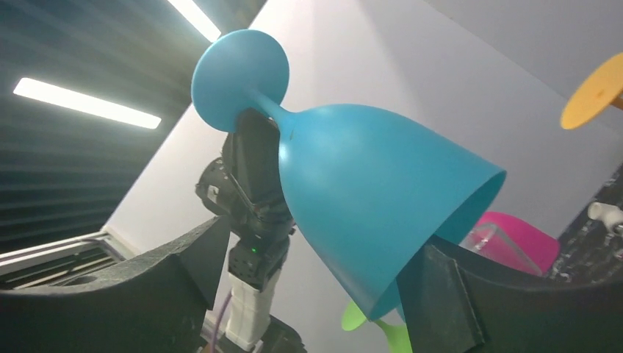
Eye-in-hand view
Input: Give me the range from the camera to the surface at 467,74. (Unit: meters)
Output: 0.802m
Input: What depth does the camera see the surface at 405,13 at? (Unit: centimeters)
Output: 81.9cm
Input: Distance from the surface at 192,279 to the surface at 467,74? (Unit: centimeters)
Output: 87.7cm
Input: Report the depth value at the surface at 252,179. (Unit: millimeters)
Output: 263mm
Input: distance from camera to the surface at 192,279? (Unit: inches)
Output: 3.9in
